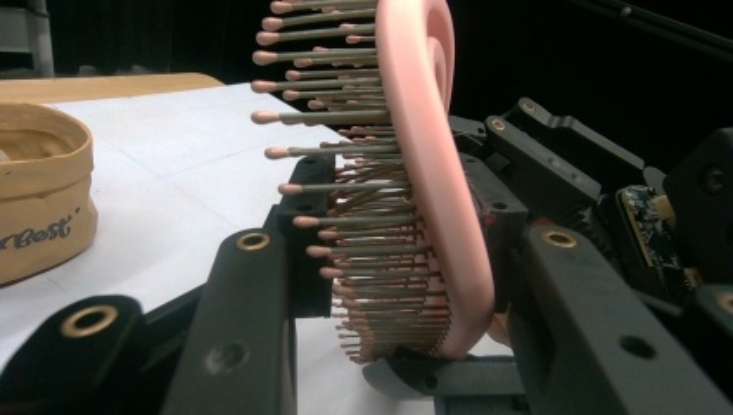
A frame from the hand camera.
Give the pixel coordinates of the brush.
424,173
